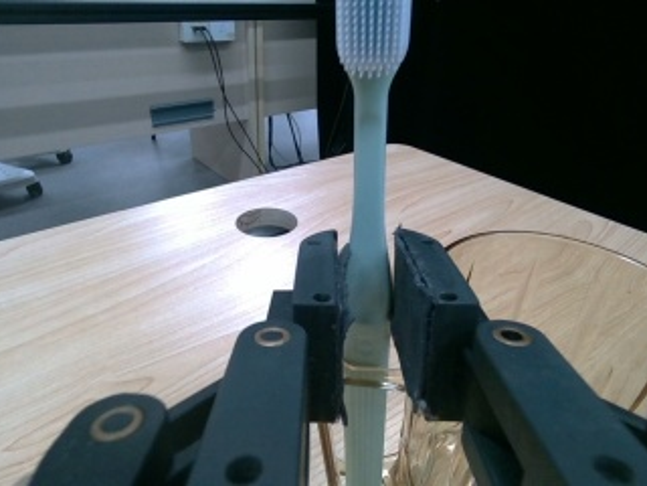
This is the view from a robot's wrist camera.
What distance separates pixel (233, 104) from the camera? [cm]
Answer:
It's about 163.3 cm away.
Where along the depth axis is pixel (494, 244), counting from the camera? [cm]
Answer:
Approximately 14.3 cm.
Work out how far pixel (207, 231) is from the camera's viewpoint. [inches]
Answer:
13.6 in, roughly.
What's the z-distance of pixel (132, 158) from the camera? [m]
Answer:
The depth is 2.236 m.
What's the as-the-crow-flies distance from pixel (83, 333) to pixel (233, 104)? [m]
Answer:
That's roughly 1.516 m.
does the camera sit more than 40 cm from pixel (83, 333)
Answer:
no
